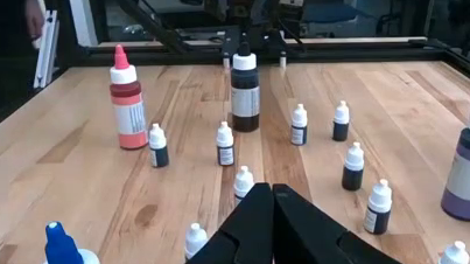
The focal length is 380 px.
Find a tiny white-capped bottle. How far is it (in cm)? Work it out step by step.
Position in the image: (225, 139)
Edge pixels: (225, 122), (225, 165)
Apparent span = 165 − 122 = 43 px
Actual span ≈ 4.7 cm
Distance from the camera = focal length × actual span / apparent span = 380 × 4.7 / 43 = 41.5 cm
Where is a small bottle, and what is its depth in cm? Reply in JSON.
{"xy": [380, 198], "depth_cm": 29.9}
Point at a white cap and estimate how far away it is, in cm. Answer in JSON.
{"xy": [454, 262], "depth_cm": 23.6}
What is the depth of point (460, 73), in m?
0.662
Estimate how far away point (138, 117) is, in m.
0.433
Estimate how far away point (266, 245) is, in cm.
6.9
